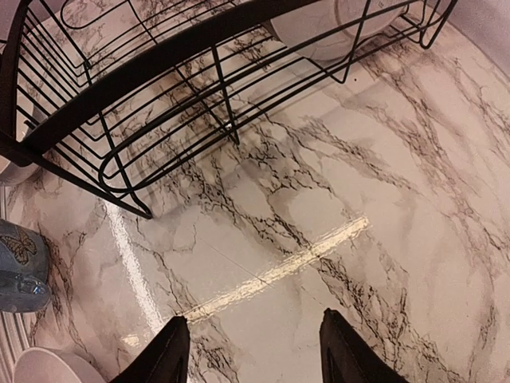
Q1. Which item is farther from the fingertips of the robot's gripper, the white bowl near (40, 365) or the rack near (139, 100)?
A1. the rack

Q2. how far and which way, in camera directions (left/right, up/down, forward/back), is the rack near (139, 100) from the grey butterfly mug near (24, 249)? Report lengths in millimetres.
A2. 89 mm right, 162 mm up, 94 mm forward

